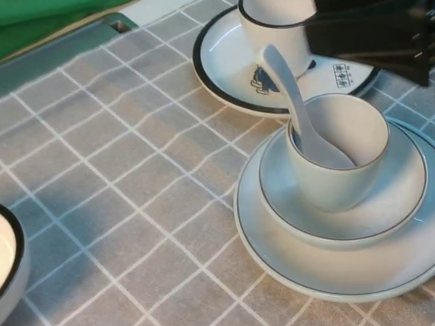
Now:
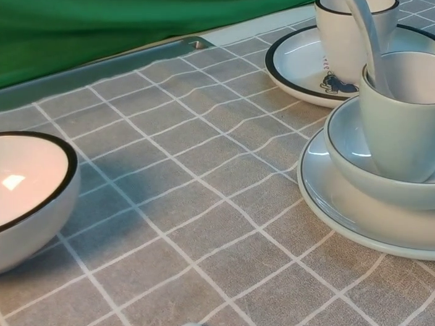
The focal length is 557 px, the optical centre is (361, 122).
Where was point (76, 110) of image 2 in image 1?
[7, 129]
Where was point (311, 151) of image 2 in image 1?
[244, 185]
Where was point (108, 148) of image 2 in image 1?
[47, 177]
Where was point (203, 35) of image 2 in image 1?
[124, 10]
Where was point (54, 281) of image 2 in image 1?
out of view
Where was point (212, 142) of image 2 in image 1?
[148, 164]
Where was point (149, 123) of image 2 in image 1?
[83, 140]
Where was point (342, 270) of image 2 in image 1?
[279, 308]
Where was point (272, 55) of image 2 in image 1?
[198, 51]
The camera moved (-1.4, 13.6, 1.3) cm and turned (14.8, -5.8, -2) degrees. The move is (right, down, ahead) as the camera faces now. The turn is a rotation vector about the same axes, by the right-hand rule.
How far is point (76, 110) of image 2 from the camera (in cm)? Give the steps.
In image 1: (7, 129)
Lens distortion: small
Without the rotation = (7, 129) rotated by (-14.8, 5.8, 2) degrees = (69, 261)
Disparity in y = 261 − 110 = 151 px
Pixels from centre = 261 − 122 = 139 px
Depth = (focal length × move down − pixels from centre × move ahead) ÷ disparity = (557 × 13.6 − 139 × 1.3) ÷ 151 = (7575.2 − 180.7) ÷ 151 = 7394.5 ÷ 151 = 49.0 cm
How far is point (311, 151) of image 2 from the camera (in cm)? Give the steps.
In image 1: (244, 185)
Lens distortion: small
Without the rotation = (244, 185) rotated by (-14.8, 5.8, 2) degrees = (292, 333)
Disparity in y = 333 − 151 = 182 px
Pixels from centre = 333 − 122 = 211 px
Depth = (focal length × move down − pixels from centre × move ahead) ÷ disparity = (557 × 13.6 − 211 × 1.3) ÷ 182 = (7575.2 − 274.3) ÷ 182 = 7300.9 ÷ 182 = 40.1 cm
